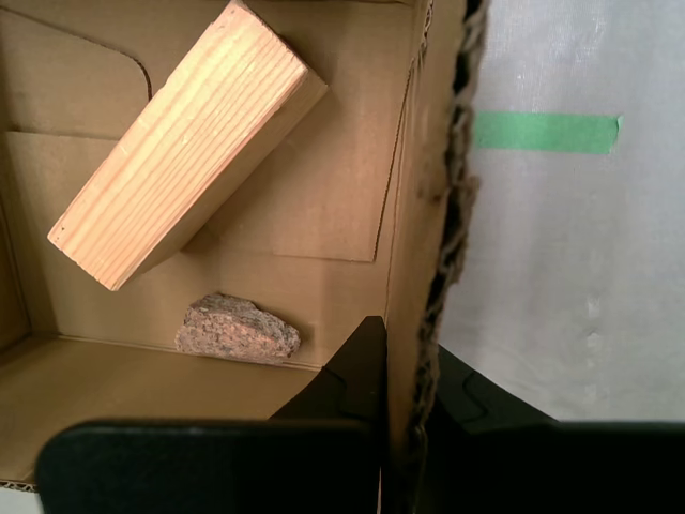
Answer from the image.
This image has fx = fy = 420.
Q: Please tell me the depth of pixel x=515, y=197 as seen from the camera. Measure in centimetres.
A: That's 19.7 centimetres.
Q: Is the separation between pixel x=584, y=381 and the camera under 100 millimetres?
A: No
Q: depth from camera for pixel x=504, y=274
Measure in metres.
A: 0.206 metres or so.
